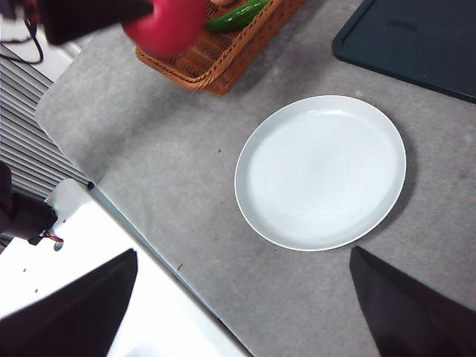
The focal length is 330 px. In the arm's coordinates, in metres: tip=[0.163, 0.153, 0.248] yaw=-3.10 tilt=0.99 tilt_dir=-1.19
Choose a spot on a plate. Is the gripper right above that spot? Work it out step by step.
Plate: at (321, 173)
Going straight down, the gripper lands at: (357, 329)
Error right in the image ≈ -0.009 m
Error up in the image ≈ 0.158 m
Image right, in the arm's axes = (cos(yaw), sin(yaw)) = (cos(-3.10), sin(-3.10)) = (-0.999, -0.042)
Image up, in the arm's axes = (-sin(yaw), cos(yaw)) = (0.042, -0.999)
Move = error right × image right + error up × image up = -0.009 × (-0.999, -0.042) + 0.158 × (0.042, -0.999) = (0.016, -0.157) m
Target = tip + move = (0.163, 0.153) + (0.016, -0.157) = (0.179, -0.004) m
Length of the move = √(0.016² + (-0.157)²) = 0.158 m
Lined up (within 0.02 m)? 0.158 ≥ 0.02, so no
